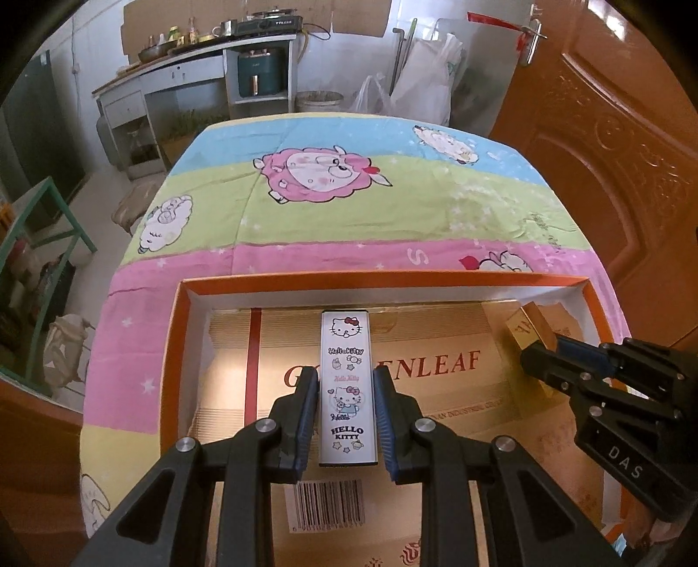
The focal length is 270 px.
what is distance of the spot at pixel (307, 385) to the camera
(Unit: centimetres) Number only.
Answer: 10.2
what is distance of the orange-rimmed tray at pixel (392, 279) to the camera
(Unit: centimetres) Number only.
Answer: 14.3
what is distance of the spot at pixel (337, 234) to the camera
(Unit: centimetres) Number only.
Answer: 19.5
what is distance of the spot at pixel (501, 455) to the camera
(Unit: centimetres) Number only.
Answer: 5.7
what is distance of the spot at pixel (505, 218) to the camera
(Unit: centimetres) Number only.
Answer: 23.3
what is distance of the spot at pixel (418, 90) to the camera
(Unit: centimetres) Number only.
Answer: 89.4
